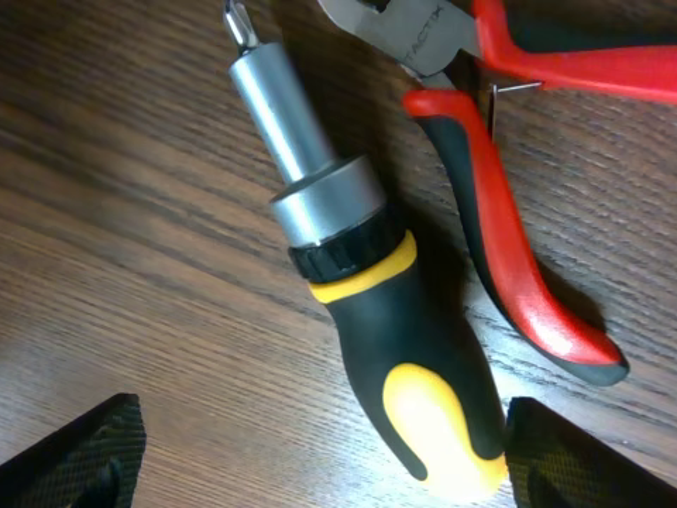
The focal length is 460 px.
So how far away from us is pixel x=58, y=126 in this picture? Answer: about 104 millimeters
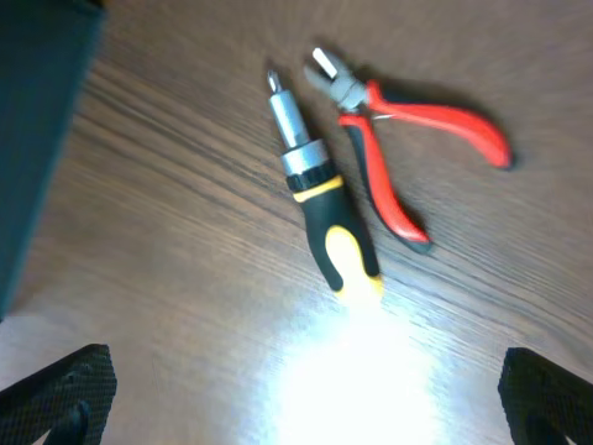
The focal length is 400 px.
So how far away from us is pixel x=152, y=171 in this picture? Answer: about 205 millimeters
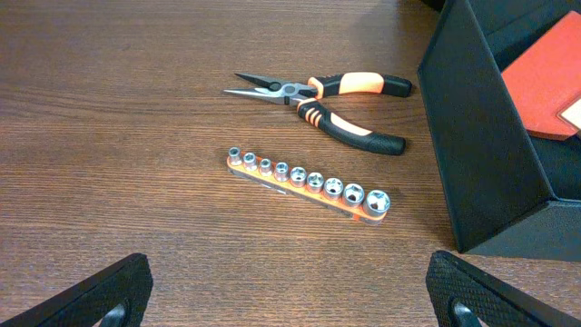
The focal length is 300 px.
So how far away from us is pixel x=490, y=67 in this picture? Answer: about 167 millimeters
